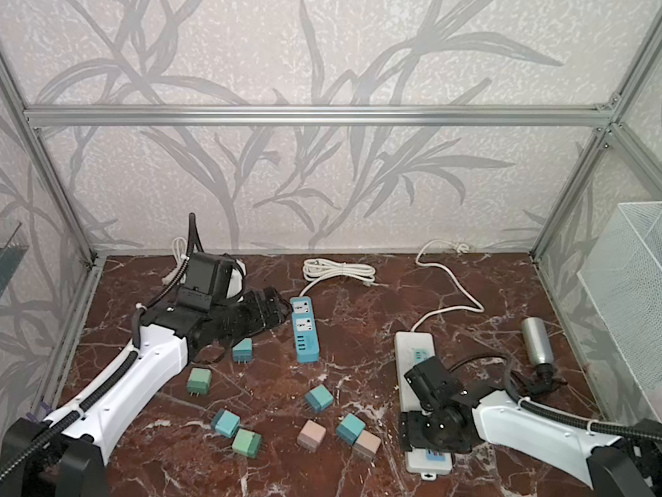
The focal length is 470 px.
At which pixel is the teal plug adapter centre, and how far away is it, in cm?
(320, 397), 95.9 cm
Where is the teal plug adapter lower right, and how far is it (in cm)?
(351, 427), 91.8 cm
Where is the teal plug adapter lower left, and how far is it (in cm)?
(227, 422), 92.5 cm
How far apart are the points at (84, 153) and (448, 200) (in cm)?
86.7
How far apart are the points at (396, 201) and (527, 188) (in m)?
0.312
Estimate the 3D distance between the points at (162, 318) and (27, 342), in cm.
58.5
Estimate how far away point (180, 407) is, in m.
0.973
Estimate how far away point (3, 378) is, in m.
0.938
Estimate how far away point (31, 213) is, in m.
1.039
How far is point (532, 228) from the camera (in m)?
1.236
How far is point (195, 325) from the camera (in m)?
0.608
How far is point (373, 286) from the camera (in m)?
1.177
